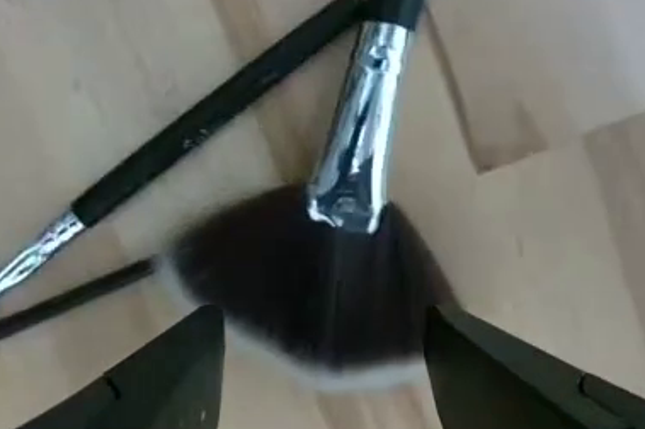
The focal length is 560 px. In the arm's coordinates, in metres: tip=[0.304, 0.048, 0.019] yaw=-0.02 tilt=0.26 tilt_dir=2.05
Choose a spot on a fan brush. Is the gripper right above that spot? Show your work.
Fan brush: at (329, 285)
Going straight down, the gripper lands at: (342, 303)
Offset right in the picture ≈ -0.003 m
Offset up in the picture ≈ 0.005 m
Picture right, in the arm's axes = (cos(yaw), sin(yaw)) = (cos(-0.02), sin(-0.02)) = (1.000, -0.020)
Picture up, in the arm's axes = (-sin(yaw), cos(yaw)) = (0.020, 1.000)
Move = offset right × picture right + offset up × picture up = -0.003 × (1.000, -0.020) + 0.005 × (0.020, 1.000) = (-0.003, 0.005) m
Goal = tip + move = (0.304, 0.048) + (-0.003, 0.005) = (0.301, 0.053) m
Length of the move = √((-0.003)² + 0.005²) = 0.006 m
Lined up (within 0.02 m)? 0.006 < 0.02, so yes
